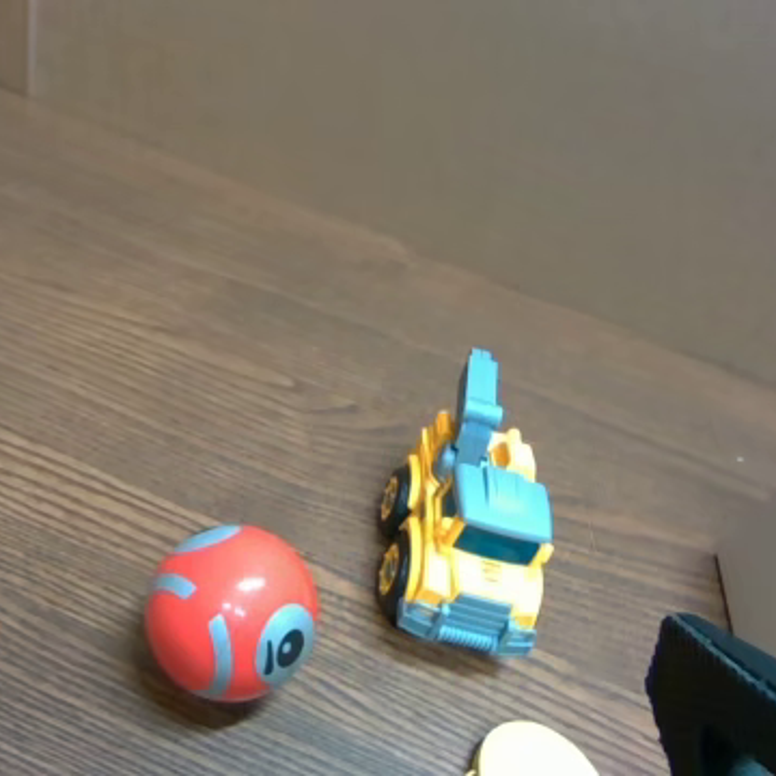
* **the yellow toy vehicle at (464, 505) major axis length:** 5 inches
